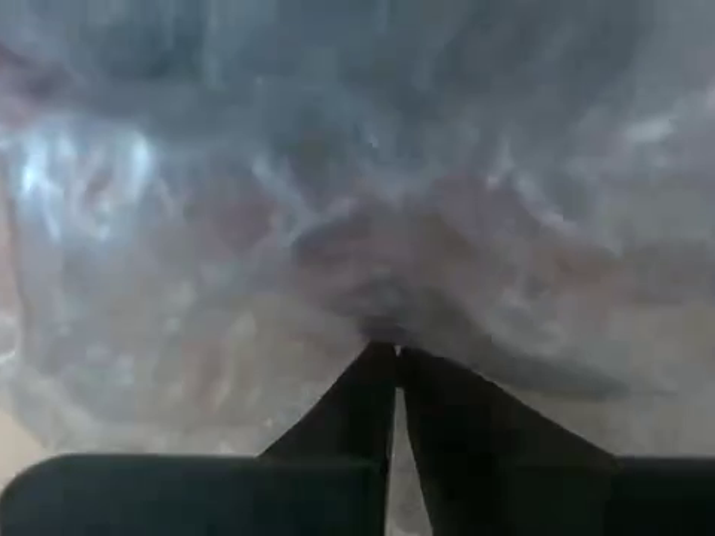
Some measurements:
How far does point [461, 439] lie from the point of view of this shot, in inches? Estimated at 2.6 in.
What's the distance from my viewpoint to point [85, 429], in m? It's roughly 0.121 m from the lens.
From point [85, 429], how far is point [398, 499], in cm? Around 8.0 cm, point to point.
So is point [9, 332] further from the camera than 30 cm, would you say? No
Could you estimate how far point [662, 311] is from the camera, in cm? I'd estimate 9.6 cm.
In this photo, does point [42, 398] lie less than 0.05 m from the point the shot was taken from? No
